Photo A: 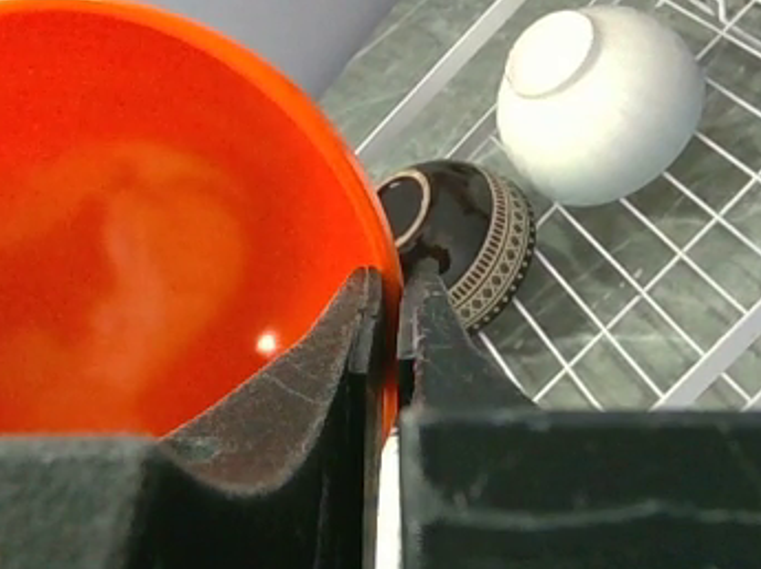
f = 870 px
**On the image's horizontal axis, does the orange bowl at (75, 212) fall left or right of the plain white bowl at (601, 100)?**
left

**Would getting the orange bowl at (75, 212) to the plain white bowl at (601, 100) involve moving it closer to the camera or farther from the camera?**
farther

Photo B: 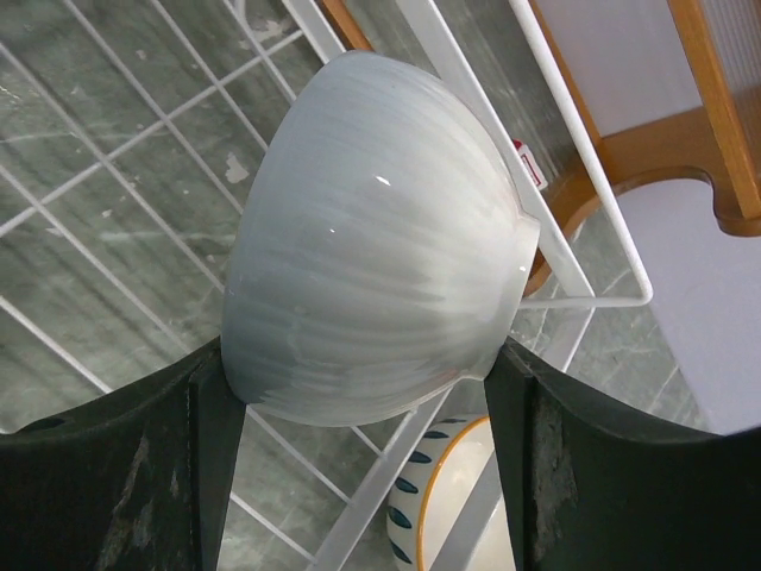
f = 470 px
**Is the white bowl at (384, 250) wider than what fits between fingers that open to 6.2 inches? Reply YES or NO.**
NO

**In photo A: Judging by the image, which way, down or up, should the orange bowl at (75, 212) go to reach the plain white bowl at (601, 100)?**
up

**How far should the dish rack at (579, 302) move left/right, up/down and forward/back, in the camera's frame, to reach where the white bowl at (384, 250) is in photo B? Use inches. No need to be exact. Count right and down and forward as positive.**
[-4, -1, -4]

